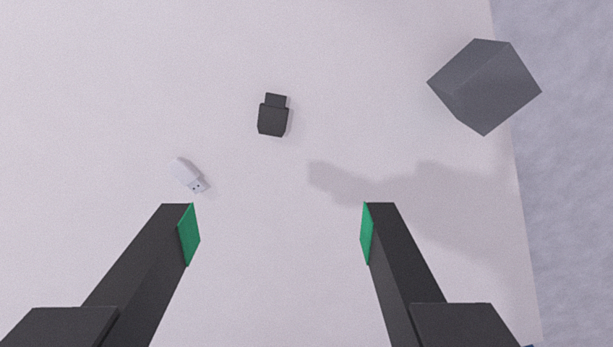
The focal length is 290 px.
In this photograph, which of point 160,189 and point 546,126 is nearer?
point 160,189

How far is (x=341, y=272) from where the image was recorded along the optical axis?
1.051 ft

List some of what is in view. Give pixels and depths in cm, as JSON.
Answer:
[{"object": "cube", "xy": [484, 84], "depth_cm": 18.6}, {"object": "plug", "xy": [272, 116], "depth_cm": 23.0}]

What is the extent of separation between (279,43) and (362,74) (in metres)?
0.066

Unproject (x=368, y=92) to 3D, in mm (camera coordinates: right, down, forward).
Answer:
(48, -63, 230)

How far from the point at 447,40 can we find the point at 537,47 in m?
0.844

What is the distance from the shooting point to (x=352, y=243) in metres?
0.301

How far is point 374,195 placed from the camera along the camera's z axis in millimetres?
274

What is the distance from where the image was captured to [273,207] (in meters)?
0.279

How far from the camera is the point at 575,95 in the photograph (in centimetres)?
87.6

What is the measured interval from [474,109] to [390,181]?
3.76 inches

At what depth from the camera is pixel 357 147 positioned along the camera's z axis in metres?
0.251

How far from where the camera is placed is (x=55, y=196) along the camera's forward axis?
0.891ft

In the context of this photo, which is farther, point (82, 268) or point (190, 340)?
point (190, 340)

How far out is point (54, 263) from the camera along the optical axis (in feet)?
1.018

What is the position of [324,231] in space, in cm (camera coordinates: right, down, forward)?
(1.8, 5.8, 29.4)

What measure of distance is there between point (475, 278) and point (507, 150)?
156mm

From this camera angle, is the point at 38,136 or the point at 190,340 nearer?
the point at 38,136
